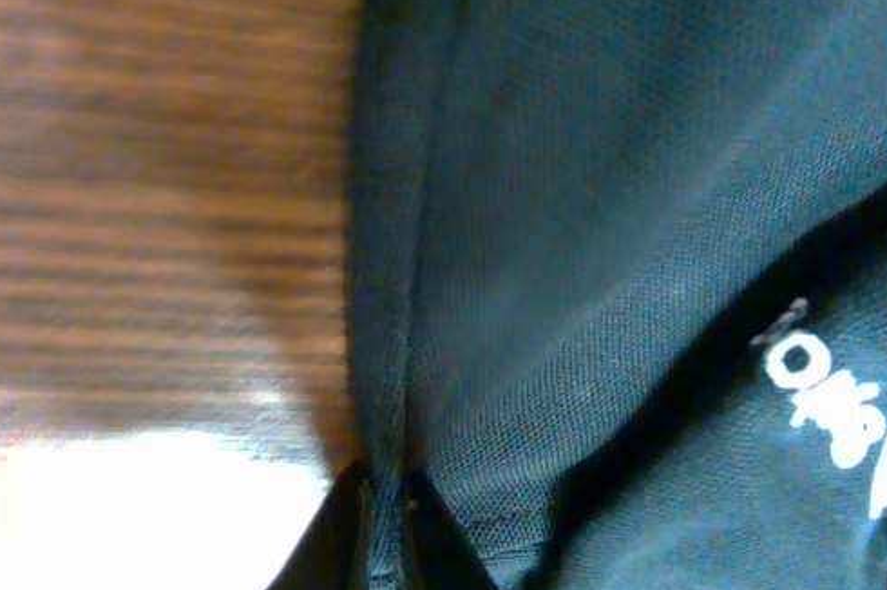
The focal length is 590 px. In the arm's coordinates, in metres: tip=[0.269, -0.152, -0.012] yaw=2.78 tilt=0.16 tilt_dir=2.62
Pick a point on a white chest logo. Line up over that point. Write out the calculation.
White chest logo: pixel (828, 397)
Going straight down, the gripper lands at: (380, 495)
Offset right in the image ~ 0.067 m
Offset up in the image ~ 0.019 m
Image right, in the arm's axes = (cos(yaw), sin(yaw)) = (cos(2.78), sin(2.78)) = (-0.935, 0.354)
Image up, in the arm's axes = (-sin(yaw), cos(yaw)) = (-0.354, -0.935)
Move = offset right * image right + offset up * image up = 0.067 * (-0.935, 0.354) + 0.019 * (-0.354, -0.935) = (-0.069, 0.006) m
Target = tip + move = (0.269, -0.152) + (-0.069, 0.006) = (0.200, -0.146) m
Distance to move = sqrt((-0.069)**2 + 0.006**2) = 0.069 m
Already lined up (within 0.02 m)? 0.069 >= 0.02, so no
